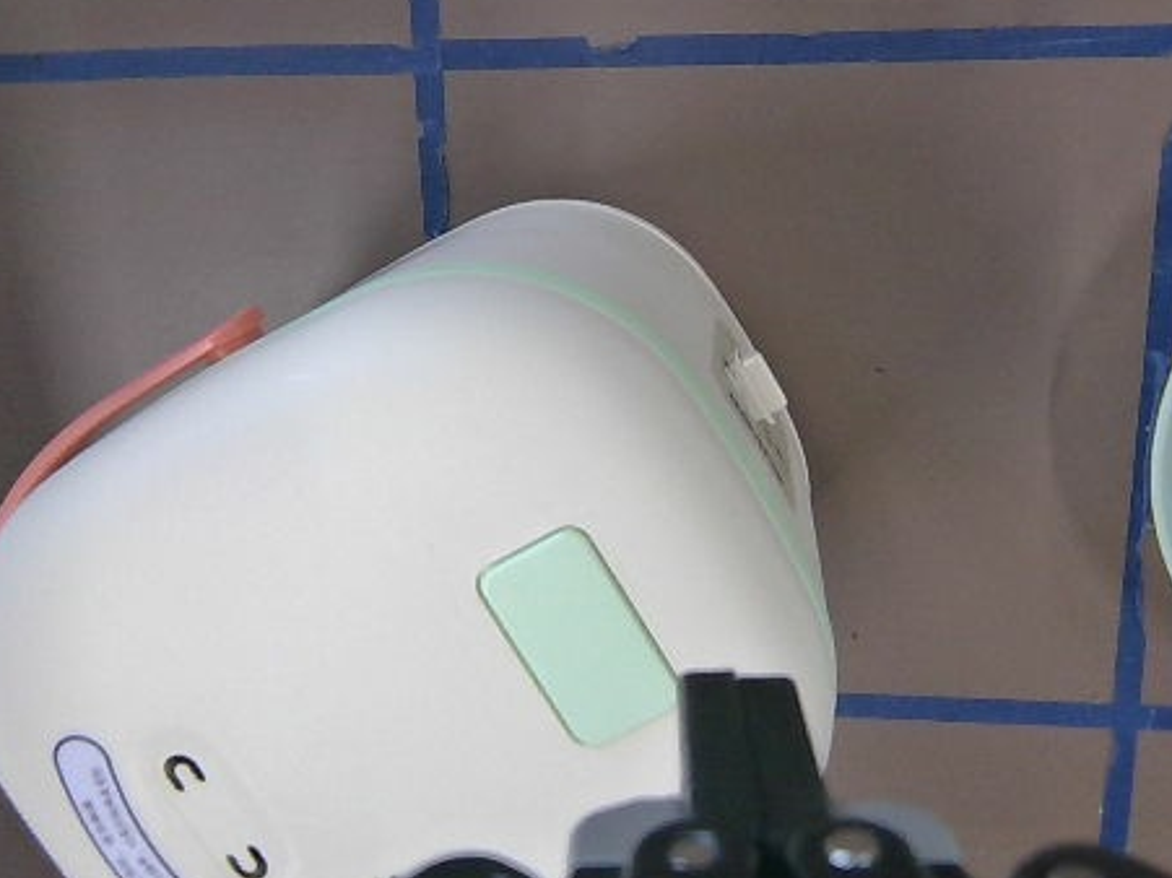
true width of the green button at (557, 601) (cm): 2.5
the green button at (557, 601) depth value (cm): 24.2
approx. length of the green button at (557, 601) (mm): 44
